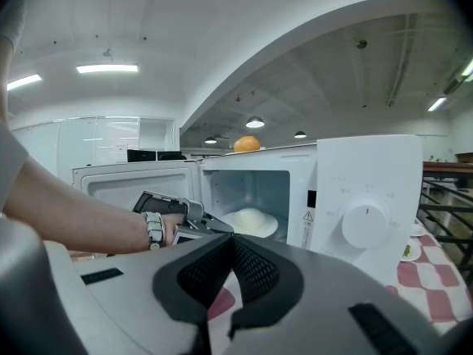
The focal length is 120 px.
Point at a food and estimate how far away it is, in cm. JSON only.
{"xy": [245, 144], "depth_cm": 39.7}
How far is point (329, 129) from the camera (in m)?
3.82
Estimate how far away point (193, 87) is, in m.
2.34
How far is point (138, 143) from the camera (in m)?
2.62
